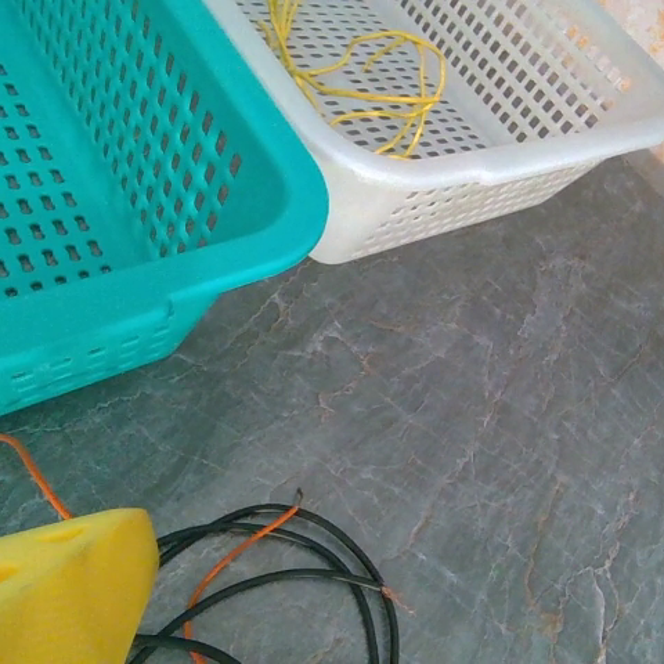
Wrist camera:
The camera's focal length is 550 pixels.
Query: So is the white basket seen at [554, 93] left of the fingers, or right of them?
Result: Right
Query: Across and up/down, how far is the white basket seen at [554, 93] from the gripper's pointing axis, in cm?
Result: 9.1 centimetres right / 5.8 centimetres up
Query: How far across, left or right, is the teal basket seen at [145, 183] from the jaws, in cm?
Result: 11.7 centimetres left
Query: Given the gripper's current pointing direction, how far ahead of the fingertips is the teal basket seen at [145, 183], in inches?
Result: 6.5 inches
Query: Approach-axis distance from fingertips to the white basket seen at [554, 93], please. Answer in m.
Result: 0.337 metres
